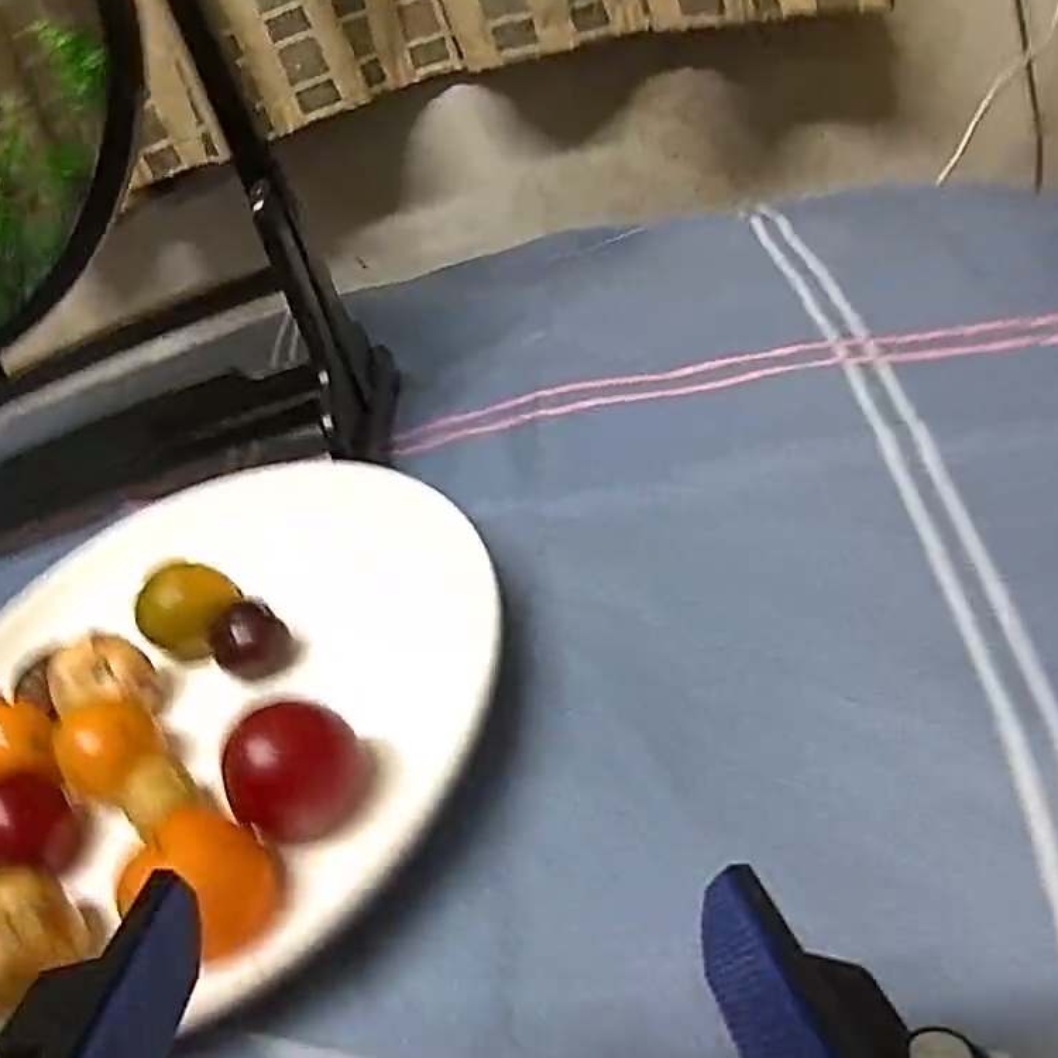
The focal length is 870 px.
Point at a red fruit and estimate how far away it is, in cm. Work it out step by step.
Location: (298, 765)
Opposite edges: (240, 822), (342, 720)
Apparent size = √((342 - 240)² + (822 - 720)²) = 144 px
Physical size ≈ 4.0 cm
Depth = focal length · physical size / apparent size = 870 · 4.0 / 144 = 24.2 cm
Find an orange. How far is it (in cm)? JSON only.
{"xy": [102, 739], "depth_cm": 26.8}
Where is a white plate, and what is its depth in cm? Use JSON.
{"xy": [377, 574], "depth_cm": 31.2}
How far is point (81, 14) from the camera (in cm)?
26.0
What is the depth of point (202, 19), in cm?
26.6
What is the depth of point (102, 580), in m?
0.37
